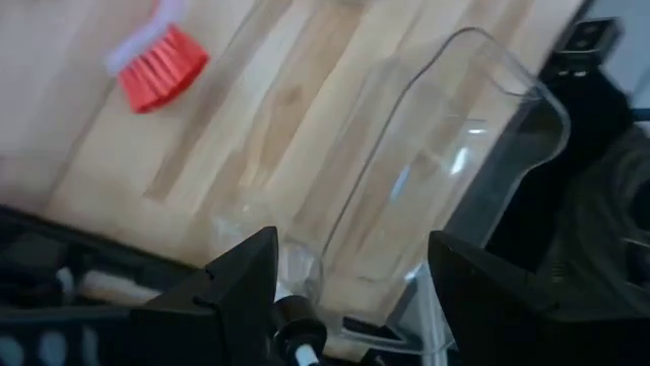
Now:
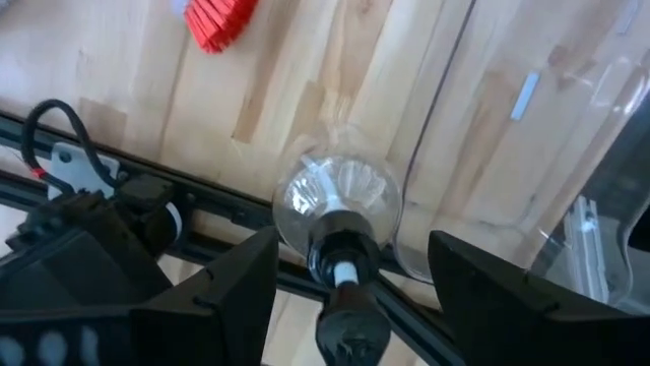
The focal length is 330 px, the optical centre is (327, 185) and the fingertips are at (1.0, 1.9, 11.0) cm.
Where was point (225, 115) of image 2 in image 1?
[140, 173]
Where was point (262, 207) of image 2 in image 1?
[174, 268]
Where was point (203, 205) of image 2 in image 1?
[101, 266]
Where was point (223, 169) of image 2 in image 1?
[128, 227]
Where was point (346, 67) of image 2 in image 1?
[268, 145]
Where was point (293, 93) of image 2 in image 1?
[215, 160]
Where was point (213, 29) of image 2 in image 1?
[151, 96]
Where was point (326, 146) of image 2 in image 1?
[241, 210]
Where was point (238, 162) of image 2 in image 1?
[146, 220]
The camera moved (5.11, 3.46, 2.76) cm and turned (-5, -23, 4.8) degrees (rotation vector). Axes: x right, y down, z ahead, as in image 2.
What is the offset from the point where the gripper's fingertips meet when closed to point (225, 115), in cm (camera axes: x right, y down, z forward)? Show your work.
Match in image 1: (140, 173)
Lens distortion: small
Without the rotation = (140, 173) rotated by (5, 23, -4.8) degrees = (287, 156)
Parallax in x = 287 - 225 = 62 px
Pixels from centre = 287 - 327 = -40 px
Depth = (focal length · move right - pixels from centre · move ahead) / parallax = (330 · 5.11 - (-40) · 2.76) / 62 = (1686.3 - (-110.4)) / 62 = 1796.7 / 62 = 29.0 cm
Right of the camera = (x - centre x) · depth / focal length = (225 - 327) · 29.0 / 330 = -9.0 cm
Down from the camera = (y - centre y) · depth / focal length = (115 - 185) · 29.0 / 330 = -6.2 cm
Offset = (right, down, depth) - fingertips = (-9.0, -6.2, 29.0) - (1.0, 1.9, 11.0) = (-10.0, -8.1, 18.0) cm
If I closed now, would that point be between the fingertips? no
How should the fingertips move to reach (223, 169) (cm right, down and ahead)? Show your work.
Match in image 1: (128, 227)
Lens distortion: small
Without the rotation = (128, 227) rotated by (5, 23, -4.8) degrees = (283, 203)
Parallax in x = 283 - 223 = 60 px
Pixels from centre = 283 - 327 = -44 px
Depth = (focal length · move right - pixels from centre · move ahead) / parallax = (330 · 5.11 - (-44) · 2.76) / 60 = (1686.3 - (-121.44)) / 60 = 1807.74 / 60 = 30.1 cm
Right of the camera = (x - centre x) · depth / focal length = (223 - 327) · 30.1 / 330 = -9.5 cm
Down from the camera = (y - centre y) · depth / focal length = (169 - 185) · 30.1 / 330 = -1.5 cm
Offset = (right, down, depth) - fingertips = (-9.5, -1.5, 30.1) - (1.0, 1.9, 11.0) = (-10.5, -3.4, 19.1) cm
If I closed now, would that point be between the fingertips? no
